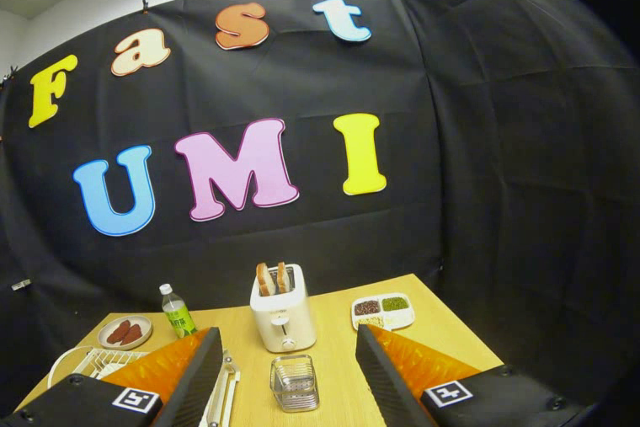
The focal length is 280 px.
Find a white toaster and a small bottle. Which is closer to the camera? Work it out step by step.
White toaster: pixel (283, 310), depth ≈ 52.9 cm
Small bottle: pixel (176, 310), depth ≈ 59.6 cm
Compare the depths: 52.9 < 59.6
Closer: white toaster
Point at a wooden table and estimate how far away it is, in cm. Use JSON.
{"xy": [333, 412], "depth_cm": 36.3}
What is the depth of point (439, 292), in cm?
105.0
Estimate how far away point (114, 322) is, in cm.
71.8
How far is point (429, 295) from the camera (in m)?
0.673
